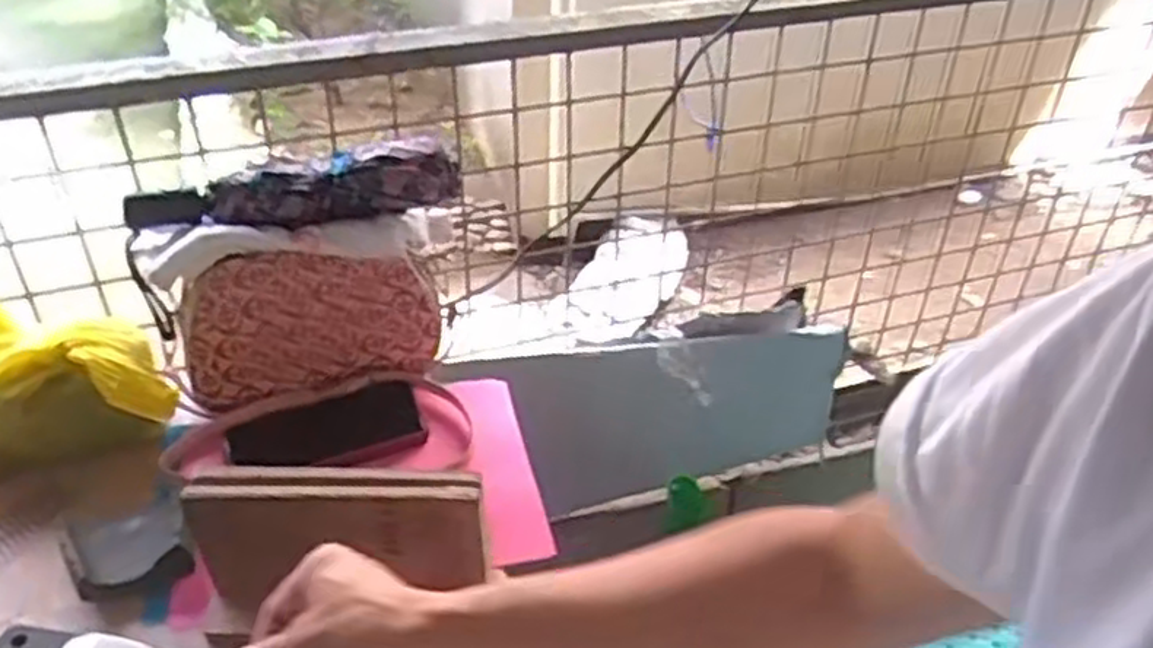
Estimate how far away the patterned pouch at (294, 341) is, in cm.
87.8
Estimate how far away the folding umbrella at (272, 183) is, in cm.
80.6
